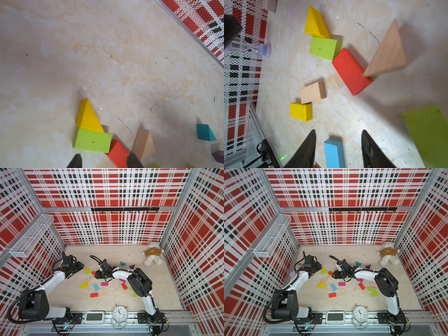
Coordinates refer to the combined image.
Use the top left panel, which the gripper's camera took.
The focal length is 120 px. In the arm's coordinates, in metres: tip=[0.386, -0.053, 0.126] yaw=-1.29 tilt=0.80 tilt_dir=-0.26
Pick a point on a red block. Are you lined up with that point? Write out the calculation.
Red block: pixel (117, 156)
Going straight down, the gripper lands at: (70, 138)
Offset right in the image ≈ 0.079 m
Offset up in the image ≈ -0.030 m
Image right, in the arm's axes = (cos(yaw), sin(yaw)) = (cos(-1.29), sin(-1.29)) = (0.277, -0.961)
Image up, in the arm's axes = (-sin(yaw), cos(yaw)) = (0.961, 0.277)
Move = offset right * image right + offset up * image up = 0.079 * (0.277, -0.961) + (-0.030) * (0.961, 0.277) = (-0.007, -0.084) m
Target = tip + move = (0.386, -0.053) + (-0.007, -0.084) = (0.379, -0.137) m
Length of the move = sqrt((-0.007)^2 + (-0.084)^2) = 0.084 m
Lined up (within 0.02 m)? 0.084 >= 0.02, so no
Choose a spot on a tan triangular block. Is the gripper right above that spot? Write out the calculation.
Tan triangular block: pixel (144, 145)
Going straight down, the gripper lands at: (70, 138)
Offset right in the image ≈ 0.132 m
Offset up in the image ≈ -0.017 m
Image right, in the arm's axes = (cos(yaw), sin(yaw)) = (cos(-1.29), sin(-1.29)) = (0.277, -0.961)
Image up, in the arm's axes = (-sin(yaw), cos(yaw)) = (0.961, 0.277)
Move = offset right * image right + offset up * image up = 0.132 * (0.277, -0.961) + (-0.017) * (0.961, 0.277) = (0.020, -0.132) m
Target = tip + move = (0.386, -0.053) + (0.020, -0.132) = (0.406, -0.185) m
Length of the move = sqrt(0.020^2 + (-0.132)^2) = 0.134 m
Lined up (within 0.02 m)? 0.134 >= 0.02, so no
